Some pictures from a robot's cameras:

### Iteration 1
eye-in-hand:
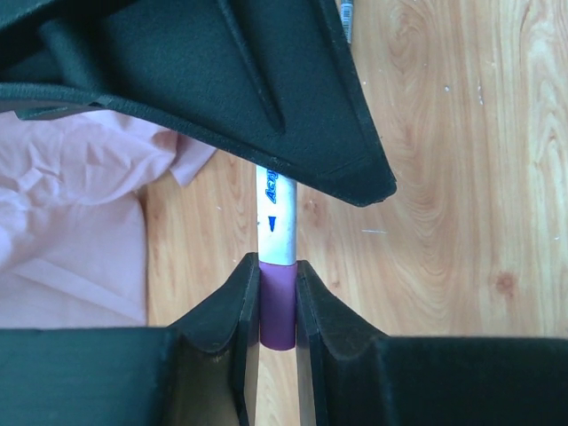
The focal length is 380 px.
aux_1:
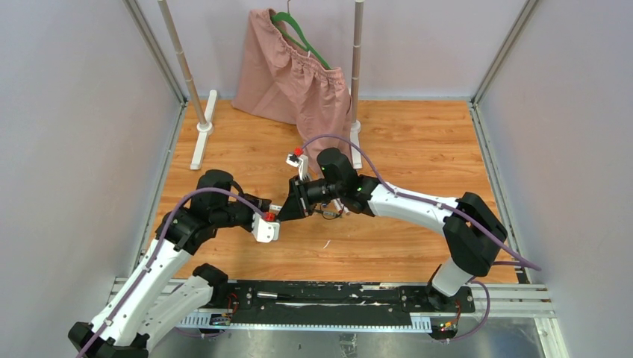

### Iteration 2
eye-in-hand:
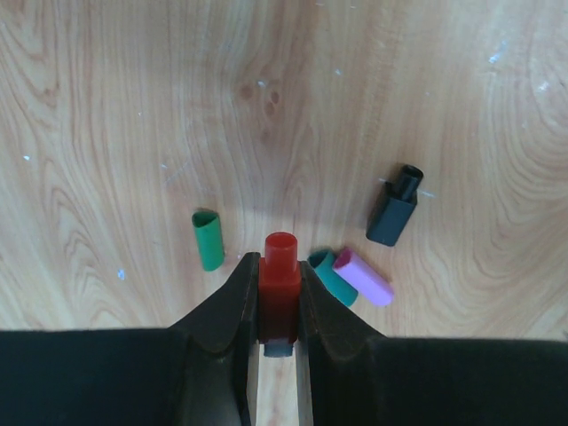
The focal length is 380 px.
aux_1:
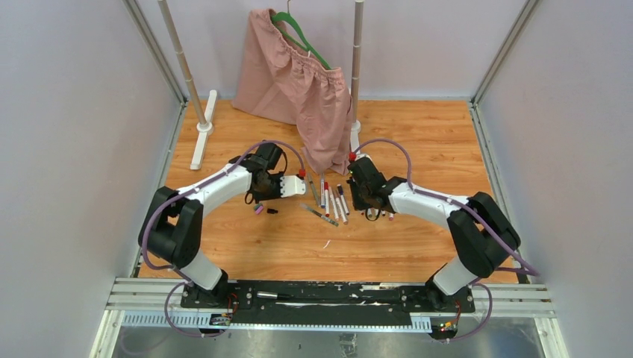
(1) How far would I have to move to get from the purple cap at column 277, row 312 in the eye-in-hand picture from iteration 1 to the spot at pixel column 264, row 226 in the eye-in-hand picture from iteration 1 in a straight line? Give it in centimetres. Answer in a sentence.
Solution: The direct distance between the purple cap at column 277, row 312 in the eye-in-hand picture from iteration 1 and the spot at pixel column 264, row 226 in the eye-in-hand picture from iteration 1 works out to 2.8cm.
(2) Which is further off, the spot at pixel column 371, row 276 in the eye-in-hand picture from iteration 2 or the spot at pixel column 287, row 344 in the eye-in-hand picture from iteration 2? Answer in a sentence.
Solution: For the spot at pixel column 371, row 276 in the eye-in-hand picture from iteration 2 versus the spot at pixel column 287, row 344 in the eye-in-hand picture from iteration 2, the deeper object is the spot at pixel column 371, row 276 in the eye-in-hand picture from iteration 2.
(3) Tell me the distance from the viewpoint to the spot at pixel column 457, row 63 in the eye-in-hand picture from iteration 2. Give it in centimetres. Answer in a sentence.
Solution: The spot at pixel column 457, row 63 in the eye-in-hand picture from iteration 2 sits 12.3cm from the camera.
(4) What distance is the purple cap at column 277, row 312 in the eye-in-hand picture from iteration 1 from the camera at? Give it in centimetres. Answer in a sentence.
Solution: Relative to the camera, the purple cap at column 277, row 312 in the eye-in-hand picture from iteration 1 sits at a depth of 12.2cm.
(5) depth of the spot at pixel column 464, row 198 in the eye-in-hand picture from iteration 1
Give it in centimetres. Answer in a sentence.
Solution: The spot at pixel column 464, row 198 in the eye-in-hand picture from iteration 1 is at a depth of 27.5cm.
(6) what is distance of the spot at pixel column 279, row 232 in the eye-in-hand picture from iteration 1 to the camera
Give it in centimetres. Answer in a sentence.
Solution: The camera is separated from the spot at pixel column 279, row 232 in the eye-in-hand picture from iteration 1 by 12.0cm.
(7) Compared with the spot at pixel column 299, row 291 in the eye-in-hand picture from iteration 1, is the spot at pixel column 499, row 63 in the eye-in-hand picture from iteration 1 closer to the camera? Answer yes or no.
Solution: No
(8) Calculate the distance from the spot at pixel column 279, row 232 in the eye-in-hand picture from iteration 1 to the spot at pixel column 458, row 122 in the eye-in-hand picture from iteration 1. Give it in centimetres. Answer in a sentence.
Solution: The distance of the spot at pixel column 279, row 232 in the eye-in-hand picture from iteration 1 from the spot at pixel column 458, row 122 in the eye-in-hand picture from iteration 1 is about 20.8cm.
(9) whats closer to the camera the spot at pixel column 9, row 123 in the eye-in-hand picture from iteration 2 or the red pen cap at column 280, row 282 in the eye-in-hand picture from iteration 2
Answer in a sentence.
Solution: Comparing how far the spot at pixel column 9, row 123 in the eye-in-hand picture from iteration 2 and the red pen cap at column 280, row 282 in the eye-in-hand picture from iteration 2 are from the camera, the nearer is the red pen cap at column 280, row 282 in the eye-in-hand picture from iteration 2.
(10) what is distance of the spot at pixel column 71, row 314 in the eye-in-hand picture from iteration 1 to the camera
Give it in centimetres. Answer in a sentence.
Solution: The z-distance from the camera to the spot at pixel column 71, row 314 in the eye-in-hand picture from iteration 1 is 53.3cm.
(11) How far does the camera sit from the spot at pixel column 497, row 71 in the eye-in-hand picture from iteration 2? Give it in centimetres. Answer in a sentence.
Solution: The distance from the camera to the spot at pixel column 497, row 71 in the eye-in-hand picture from iteration 2 is 12.2cm.
